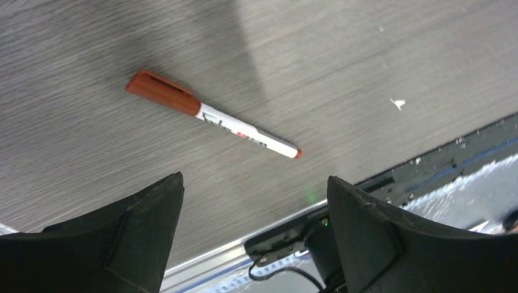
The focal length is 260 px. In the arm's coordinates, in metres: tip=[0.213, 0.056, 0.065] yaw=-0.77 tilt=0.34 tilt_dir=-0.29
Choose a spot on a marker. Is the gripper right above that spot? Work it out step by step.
Marker: pixel (148, 85)
Going straight down, the gripper lands at: (235, 131)
Gap right in the picture ≈ -0.047 m
Gap up in the picture ≈ 0.043 m
Picture right, in the arm's axes = (cos(yaw), sin(yaw)) = (cos(-0.77), sin(-0.77)) = (0.718, -0.696)
Picture up, in the arm's axes = (-sin(yaw), cos(yaw)) = (0.696, 0.718)
Move = gap right × picture right + gap up × picture up = -0.047 × (0.718, -0.696) + 0.043 × (0.696, 0.718) = (-0.004, 0.064) m
New position = tip + move = (0.213, 0.056) + (-0.004, 0.064) = (0.209, 0.120) m
Length of the move = √((-0.004)² + 0.064²) = 0.064 m
Lined up (within 0.02 m)? 0.064 ≥ 0.02, so no
